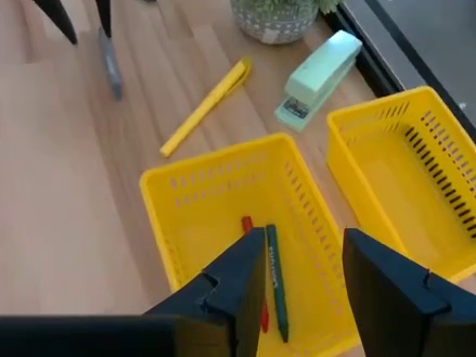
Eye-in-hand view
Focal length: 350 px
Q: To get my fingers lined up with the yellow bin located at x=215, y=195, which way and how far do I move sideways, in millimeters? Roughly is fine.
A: 60mm to the left.
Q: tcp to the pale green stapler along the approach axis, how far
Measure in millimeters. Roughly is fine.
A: 219mm.
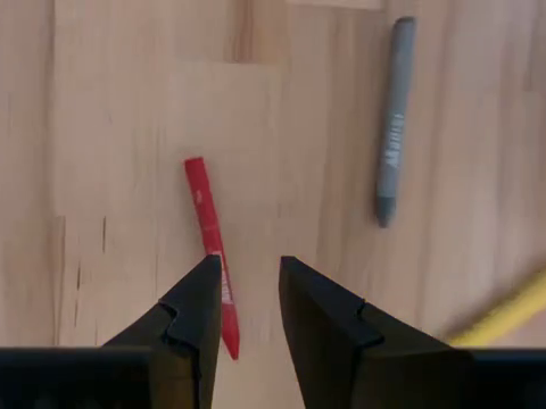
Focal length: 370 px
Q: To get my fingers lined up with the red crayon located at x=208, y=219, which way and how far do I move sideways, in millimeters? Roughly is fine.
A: 15mm to the left.
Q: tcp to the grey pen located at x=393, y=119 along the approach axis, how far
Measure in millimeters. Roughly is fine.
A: 65mm.
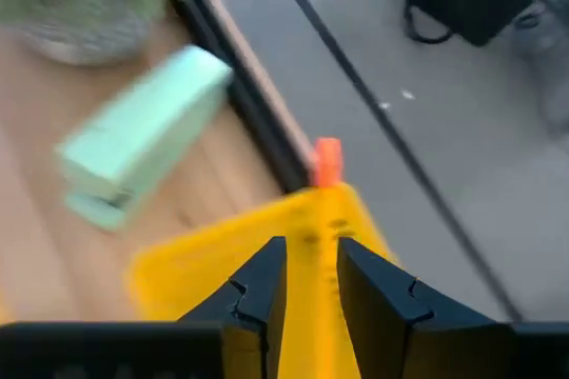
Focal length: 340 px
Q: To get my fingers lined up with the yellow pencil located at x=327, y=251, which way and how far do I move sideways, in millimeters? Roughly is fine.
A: 12mm to the right.
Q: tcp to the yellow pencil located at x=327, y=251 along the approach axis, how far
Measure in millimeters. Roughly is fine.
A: 64mm.
